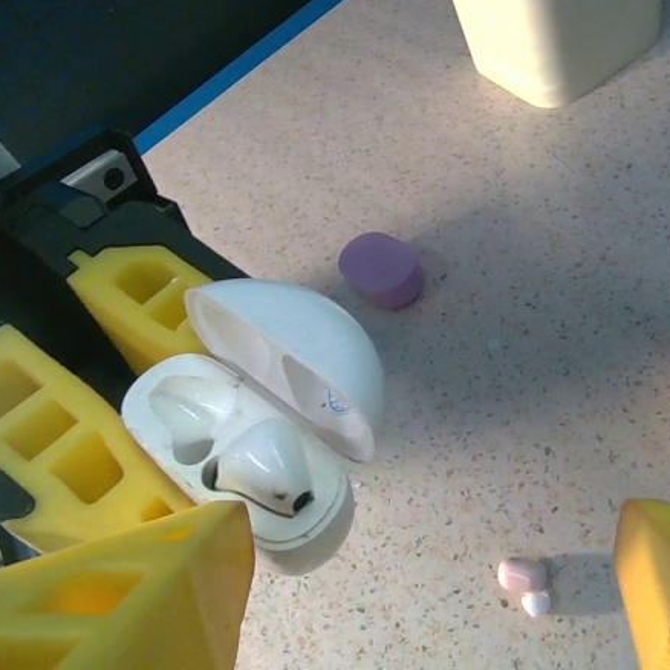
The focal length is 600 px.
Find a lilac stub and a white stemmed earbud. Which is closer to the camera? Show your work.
Lilac stub: at (380, 265), depth ≈ 37.9 cm
White stemmed earbud: at (263, 467), depth ≈ 10.4 cm
Comparison: 10.4 < 37.9
Closer to the camera: white stemmed earbud
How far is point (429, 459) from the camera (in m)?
0.321
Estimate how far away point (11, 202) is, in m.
0.144
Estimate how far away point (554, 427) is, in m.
0.308
